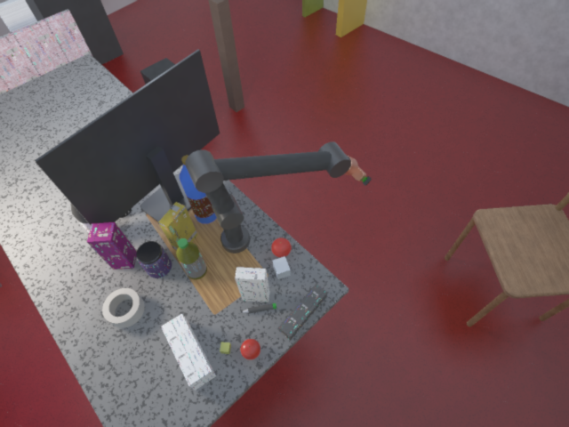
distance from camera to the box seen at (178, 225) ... 4.0 feet.
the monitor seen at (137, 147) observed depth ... 3.9 feet.
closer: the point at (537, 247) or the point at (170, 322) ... The point at (170, 322).
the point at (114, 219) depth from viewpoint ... 4.1 feet.
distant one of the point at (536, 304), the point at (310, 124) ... The point at (310, 124).
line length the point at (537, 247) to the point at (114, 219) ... 5.7 feet.
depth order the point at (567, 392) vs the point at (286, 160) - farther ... The point at (567, 392).
